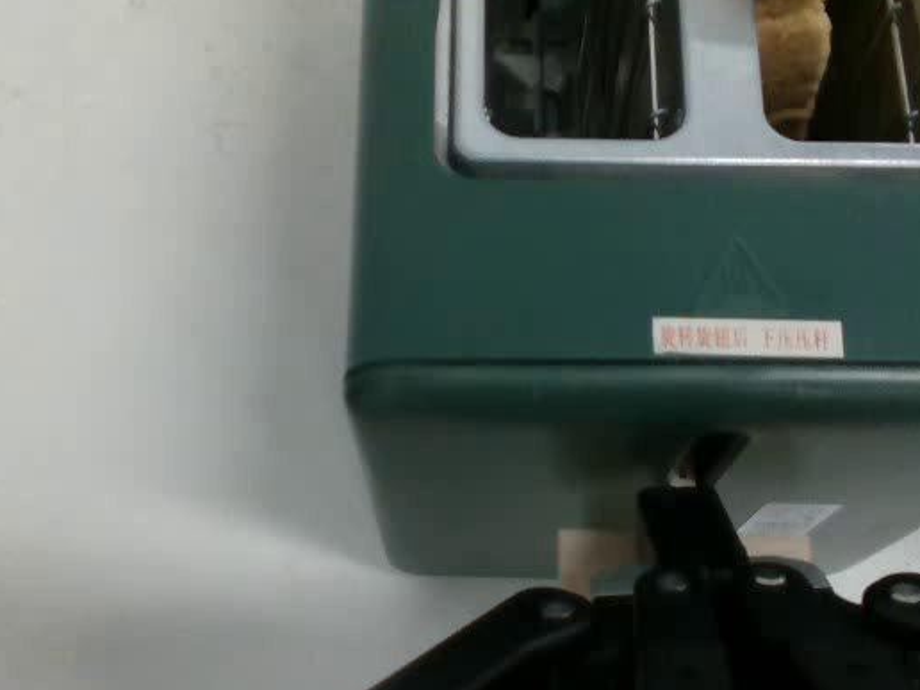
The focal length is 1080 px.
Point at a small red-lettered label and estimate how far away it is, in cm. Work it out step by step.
Location: (680, 337)
Edges: (653, 336), (842, 340)
Size in pixels = √((842 − 653)² + (340 − 336)²) = 189 px
Physical size ≈ 3.0 cm
Depth = focal length × physical size / size in pixels = 1080 × 3.0 / 189 = 17.1 cm
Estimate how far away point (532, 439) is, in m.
0.185
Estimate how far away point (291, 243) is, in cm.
35.2
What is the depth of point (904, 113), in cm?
20.9
